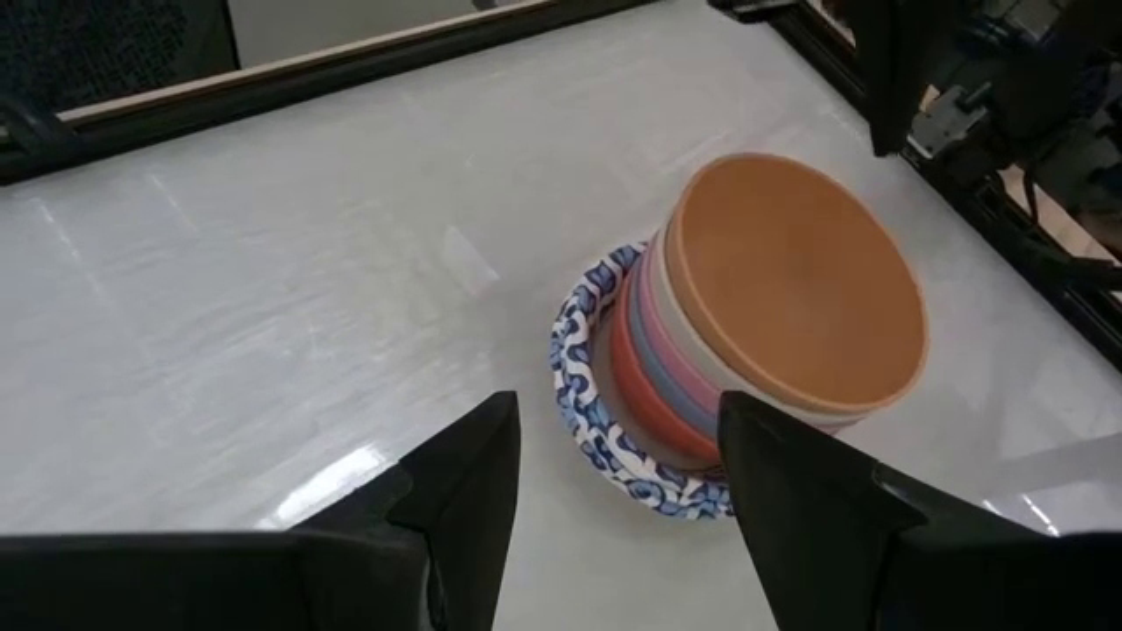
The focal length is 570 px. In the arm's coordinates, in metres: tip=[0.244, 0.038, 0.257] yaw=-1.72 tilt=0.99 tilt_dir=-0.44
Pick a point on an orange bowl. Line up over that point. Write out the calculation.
Orange bowl: pixel (798, 281)
Going straight down, the gripper lands at: (400, 593)
Offset right in the image ≈ 0.184 m
Offset up in the image ≈ 0.161 m
Image right, in the arm's axes = (cos(yaw), sin(yaw)) = (cos(-1.72), sin(-1.72)) = (-0.149, -0.989)
Image up, in the arm's axes = (-sin(yaw), cos(yaw)) = (0.989, -0.149)
Move = offset right * image right + offset up * image up = 0.184 * (-0.149, -0.989) + 0.161 * (0.989, -0.149) = (0.132, -0.206) m
Target = tip + move = (0.244, 0.038) + (0.132, -0.206) = (0.376, -0.168) m
Length of the move = sqrt(0.132^2 + (-0.206)^2) = 0.245 m
Lined up before moving (within 0.02 m)? 0.245 >= 0.02, so no
